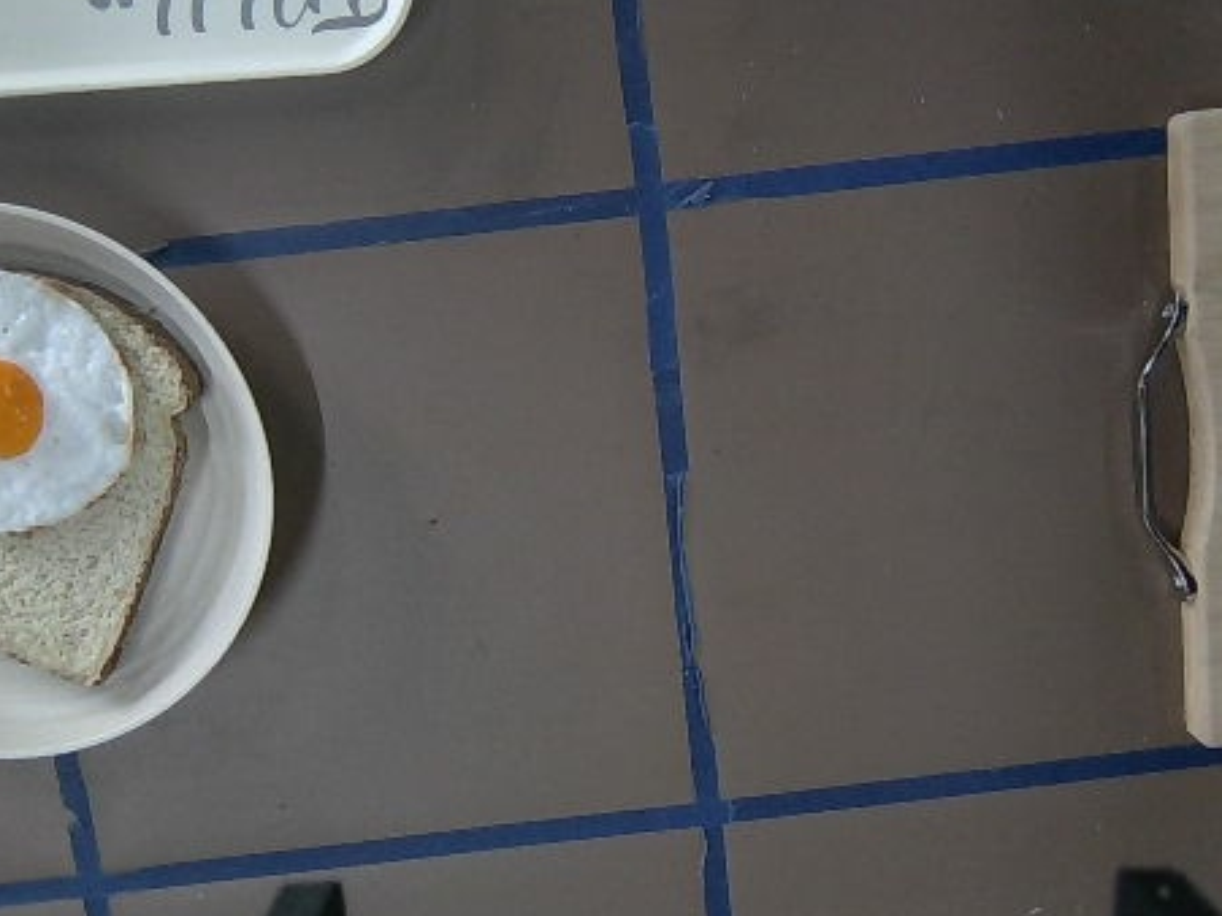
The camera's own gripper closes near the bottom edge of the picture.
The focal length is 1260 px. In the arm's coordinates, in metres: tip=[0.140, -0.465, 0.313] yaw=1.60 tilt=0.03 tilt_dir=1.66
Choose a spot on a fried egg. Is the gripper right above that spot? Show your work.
Fried egg: pixel (1, 410)
Spot straight below the gripper: (641, 513)
Offset right in the picture: about -0.220 m
Offset up in the picture: about 0.047 m
Picture right, in the arm's axes = (cos(yaw), sin(yaw)) = (cos(1.60), sin(1.60)) = (-0.029, 1.000)
Picture up, in the arm's axes = (-sin(yaw), cos(yaw)) = (-1.000, -0.029)
Move = offset right * picture right + offset up * picture up = -0.220 * (-0.029, 1.000) + 0.047 * (-1.000, -0.029) = (-0.041, -0.221) m
Goal = tip + move = (0.140, -0.465) + (-0.041, -0.221) = (0.099, -0.686) m
Distance to move = sqrt((-0.041)^2 + (-0.221)^2) = 0.225 m
Lined up (within 0.02 m)? 0.225 >= 0.02, so no
